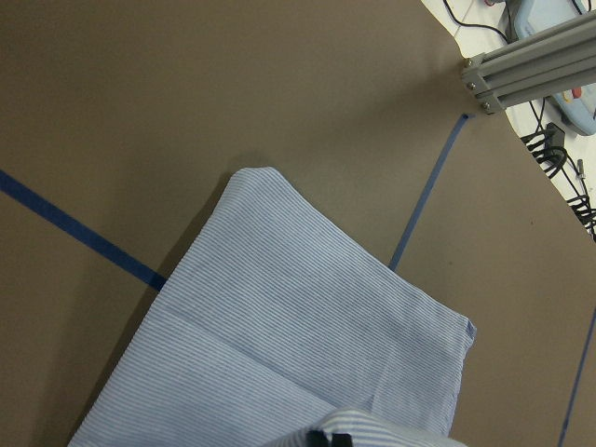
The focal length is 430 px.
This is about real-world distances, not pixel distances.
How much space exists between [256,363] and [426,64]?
36.2 cm

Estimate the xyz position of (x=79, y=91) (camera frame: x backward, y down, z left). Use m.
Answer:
(-0.289, -0.090, 0.147)

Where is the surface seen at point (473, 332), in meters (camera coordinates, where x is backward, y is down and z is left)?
(-0.494, 0.122, -0.200)

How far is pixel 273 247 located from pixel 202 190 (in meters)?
0.075

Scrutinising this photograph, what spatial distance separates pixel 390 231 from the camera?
17.20 inches

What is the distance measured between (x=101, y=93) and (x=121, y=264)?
0.118 metres

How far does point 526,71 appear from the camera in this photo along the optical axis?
1.484ft

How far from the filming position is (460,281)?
0.493m

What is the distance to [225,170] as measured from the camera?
34.4 cm

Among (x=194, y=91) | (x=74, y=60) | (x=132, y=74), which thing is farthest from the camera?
(x=194, y=91)

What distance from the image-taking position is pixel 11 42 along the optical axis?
0.270 meters

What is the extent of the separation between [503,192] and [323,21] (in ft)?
1.024

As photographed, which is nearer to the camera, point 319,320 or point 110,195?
point 110,195

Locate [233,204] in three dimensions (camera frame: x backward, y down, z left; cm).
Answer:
(-34.0, -1.7, 5.1)

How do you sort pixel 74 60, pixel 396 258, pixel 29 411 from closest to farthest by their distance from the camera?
pixel 29 411
pixel 74 60
pixel 396 258

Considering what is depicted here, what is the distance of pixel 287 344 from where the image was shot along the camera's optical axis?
0.358 m

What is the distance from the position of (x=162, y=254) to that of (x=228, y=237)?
5.1cm

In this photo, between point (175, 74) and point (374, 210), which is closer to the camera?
point (175, 74)

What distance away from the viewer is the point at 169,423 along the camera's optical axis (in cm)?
30.8

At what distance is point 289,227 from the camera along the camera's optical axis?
37.0cm

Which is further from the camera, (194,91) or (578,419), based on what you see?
(578,419)

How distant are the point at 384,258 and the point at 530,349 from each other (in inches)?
11.26

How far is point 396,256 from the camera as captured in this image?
43.9 centimetres
